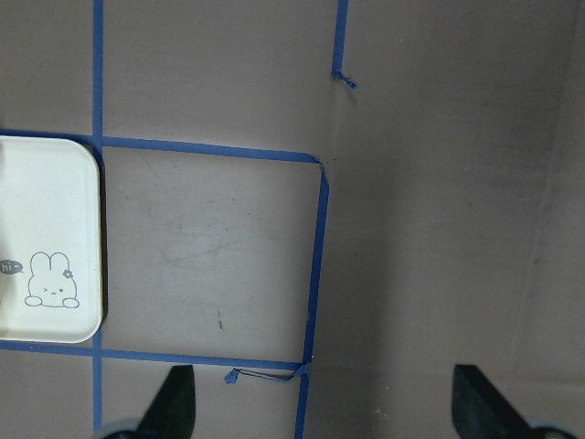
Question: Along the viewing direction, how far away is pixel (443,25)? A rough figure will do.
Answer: 42 centimetres

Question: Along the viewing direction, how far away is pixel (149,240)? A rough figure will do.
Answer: 46 centimetres

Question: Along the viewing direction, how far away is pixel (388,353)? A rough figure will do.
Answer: 49 centimetres

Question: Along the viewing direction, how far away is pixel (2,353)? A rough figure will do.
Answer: 48 centimetres

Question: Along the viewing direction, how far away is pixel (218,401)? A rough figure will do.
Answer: 50 centimetres

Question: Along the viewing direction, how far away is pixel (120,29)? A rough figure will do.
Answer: 42 centimetres

